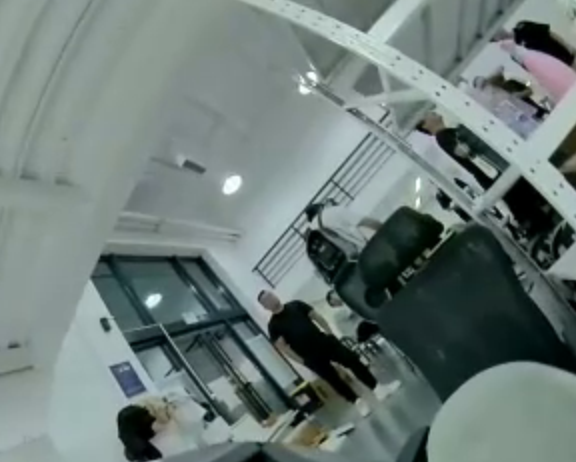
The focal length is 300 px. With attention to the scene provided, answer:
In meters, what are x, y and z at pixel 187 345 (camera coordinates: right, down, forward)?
(-1.654, 1.837, 4.473)

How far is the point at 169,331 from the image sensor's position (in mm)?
4331

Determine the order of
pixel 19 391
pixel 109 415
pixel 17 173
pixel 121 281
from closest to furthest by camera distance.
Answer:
pixel 17 173 < pixel 19 391 < pixel 109 415 < pixel 121 281

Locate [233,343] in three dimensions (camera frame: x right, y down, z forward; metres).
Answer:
(-1.027, 2.091, 5.288)

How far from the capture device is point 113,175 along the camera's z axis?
1.736m

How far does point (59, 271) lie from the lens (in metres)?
1.924

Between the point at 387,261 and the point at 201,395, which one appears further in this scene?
the point at 201,395

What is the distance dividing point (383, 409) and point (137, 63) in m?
3.163

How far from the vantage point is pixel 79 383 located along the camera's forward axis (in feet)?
7.755

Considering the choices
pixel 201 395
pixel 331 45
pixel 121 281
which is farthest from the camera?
pixel 121 281

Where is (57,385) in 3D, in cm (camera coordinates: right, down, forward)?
(-228.0, 143.1, 218.3)

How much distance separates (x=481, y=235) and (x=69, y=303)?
8.998ft

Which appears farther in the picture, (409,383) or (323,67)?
(409,383)

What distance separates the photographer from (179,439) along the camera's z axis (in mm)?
2486

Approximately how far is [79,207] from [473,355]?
7.373 feet

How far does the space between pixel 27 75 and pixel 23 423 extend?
2.688 m

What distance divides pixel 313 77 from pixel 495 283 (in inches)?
42.63

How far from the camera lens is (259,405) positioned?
14.237 feet

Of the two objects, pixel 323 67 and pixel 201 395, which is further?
pixel 201 395

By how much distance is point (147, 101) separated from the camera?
1.617 metres

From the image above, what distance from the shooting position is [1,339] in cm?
188.2

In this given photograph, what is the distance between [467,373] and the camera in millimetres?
833

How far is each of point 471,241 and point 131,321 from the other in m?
4.656
